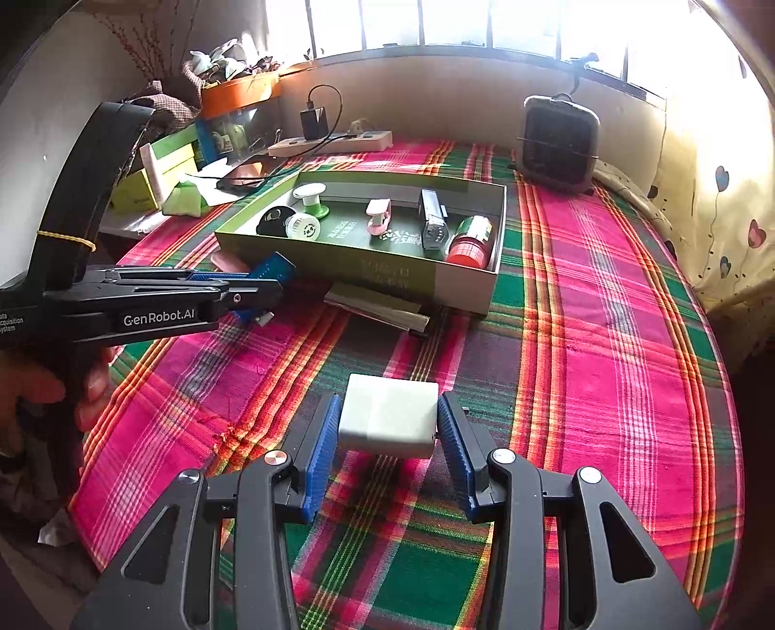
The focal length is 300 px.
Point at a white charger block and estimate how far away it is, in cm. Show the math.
Position in the image: (388, 416)
Edge pixels: (384, 455), (393, 378)
Size in the image = sqrt((393 - 384)^2 + (455 - 378)^2) = 78 px
Physical size: about 3.3 cm
Distance from the camera = focal length * physical size / size in the image = 300 * 3.3 / 78 = 12.7 cm
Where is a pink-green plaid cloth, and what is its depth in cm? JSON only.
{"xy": [605, 339], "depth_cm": 16.9}
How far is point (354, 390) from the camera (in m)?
0.12
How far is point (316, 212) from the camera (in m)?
0.29
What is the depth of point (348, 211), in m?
0.30
